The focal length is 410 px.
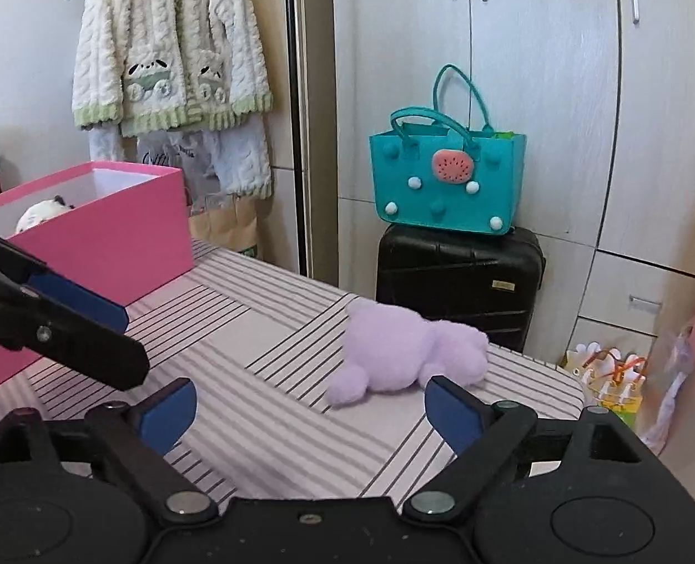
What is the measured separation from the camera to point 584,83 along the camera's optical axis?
725 mm

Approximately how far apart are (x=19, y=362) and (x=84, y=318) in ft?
0.78

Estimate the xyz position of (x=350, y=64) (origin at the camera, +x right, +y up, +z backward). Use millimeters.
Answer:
(18, 552, -951)

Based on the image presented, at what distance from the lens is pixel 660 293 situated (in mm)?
819

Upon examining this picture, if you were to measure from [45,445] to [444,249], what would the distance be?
0.81 m

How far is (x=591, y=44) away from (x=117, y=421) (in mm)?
1004

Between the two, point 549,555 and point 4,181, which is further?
point 4,181

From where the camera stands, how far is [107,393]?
25.5cm

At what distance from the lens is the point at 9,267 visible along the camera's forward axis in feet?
0.50

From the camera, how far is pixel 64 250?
28.0 cm

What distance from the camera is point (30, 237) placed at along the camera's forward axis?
24.9 cm

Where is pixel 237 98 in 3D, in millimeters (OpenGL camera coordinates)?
(-304, 525, -1071)

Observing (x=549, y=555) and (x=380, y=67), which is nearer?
(x=549, y=555)

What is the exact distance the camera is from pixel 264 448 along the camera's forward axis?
0.744ft

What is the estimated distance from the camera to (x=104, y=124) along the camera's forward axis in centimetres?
85.5

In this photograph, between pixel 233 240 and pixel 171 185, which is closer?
pixel 171 185

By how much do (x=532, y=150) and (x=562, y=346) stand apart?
1.704 feet
